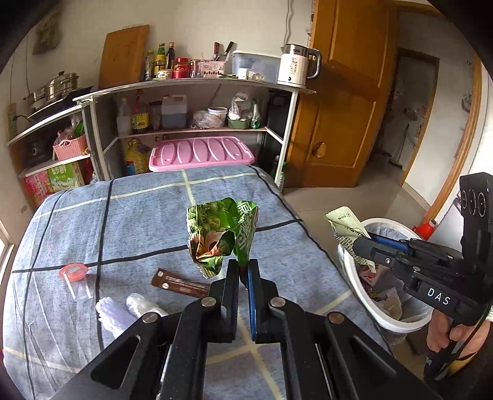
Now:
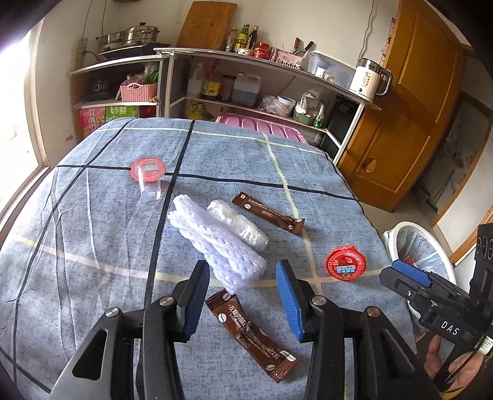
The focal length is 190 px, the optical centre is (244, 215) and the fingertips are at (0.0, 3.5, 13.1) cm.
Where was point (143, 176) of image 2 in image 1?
[70, 279]
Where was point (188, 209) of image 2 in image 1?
[108, 316]
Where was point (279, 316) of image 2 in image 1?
[225, 391]
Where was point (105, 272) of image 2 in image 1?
[77, 373]
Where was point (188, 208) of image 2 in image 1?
[108, 315]
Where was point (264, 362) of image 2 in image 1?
out of view
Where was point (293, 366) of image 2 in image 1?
out of view
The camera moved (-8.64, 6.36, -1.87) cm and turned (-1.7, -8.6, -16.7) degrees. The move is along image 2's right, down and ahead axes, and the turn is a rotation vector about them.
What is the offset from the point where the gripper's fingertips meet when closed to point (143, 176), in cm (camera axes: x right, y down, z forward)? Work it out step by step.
Same point in image 1: (70, 279)
Lens distortion: too large to triangulate
Estimated depth ~ 20.2 cm
Right of the camera ~ -12.2 cm
Down from the camera ~ -4.7 cm
From the fingertips = (right, down, depth) - fingertips = (-12.2, -4.7, 20.2) - (0.0, 3.5, 13.1) = (-12.2, -8.2, 7.1) cm
If I closed now, would that point be between the fingertips? no
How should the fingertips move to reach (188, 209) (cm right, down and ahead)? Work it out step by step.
Same point in image 1: (108, 316)
Lens distortion: too large to triangulate
Estimated depth ~ 17.9 cm
Right of the camera ~ -5.5 cm
Down from the camera ~ -0.6 cm
From the fingertips = (right, down, depth) - fingertips = (-5.5, -0.6, 17.9) - (0.0, 3.5, 13.1) = (-5.5, -4.1, 4.8) cm
If I closed now, would that point be between the fingertips? no
